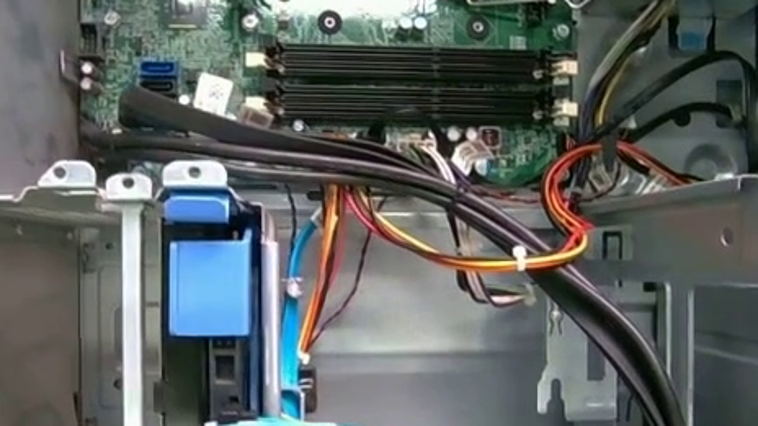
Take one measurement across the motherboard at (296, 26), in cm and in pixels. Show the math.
Actual size: about 24.1 cm
Edge pixels: (82, 26), (574, 26)
Size in pixels = 574 - 82 = 492 px
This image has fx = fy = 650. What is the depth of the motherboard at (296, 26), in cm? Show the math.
Distance from the camera = focal length * actual size / size in pixels = 650 * 24.1 / 492 = 31.8 cm
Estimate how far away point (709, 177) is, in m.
0.345
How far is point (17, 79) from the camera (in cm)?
24.8
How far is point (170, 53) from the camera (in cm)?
31.3
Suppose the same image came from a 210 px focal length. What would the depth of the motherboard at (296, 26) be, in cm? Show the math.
Distance from the camera = focal length * actual size / size in pixels = 210 * 24.1 / 492 = 10.3 cm
